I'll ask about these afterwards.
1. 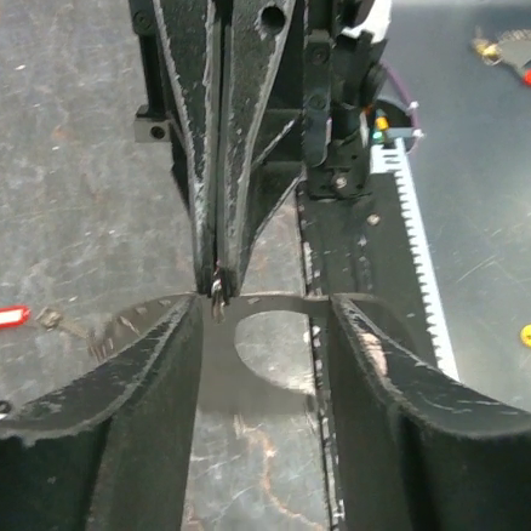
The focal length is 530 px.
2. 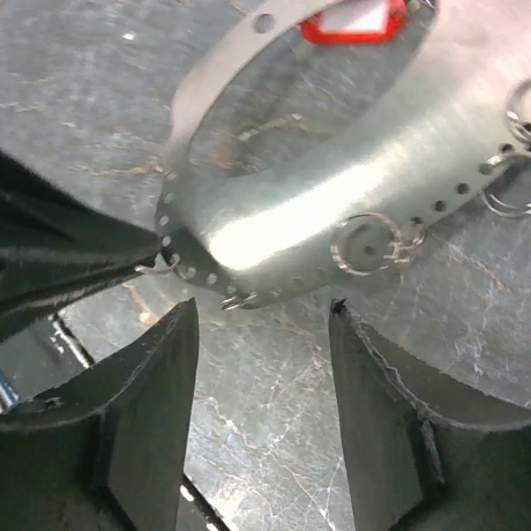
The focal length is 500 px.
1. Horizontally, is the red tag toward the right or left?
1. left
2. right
2. right
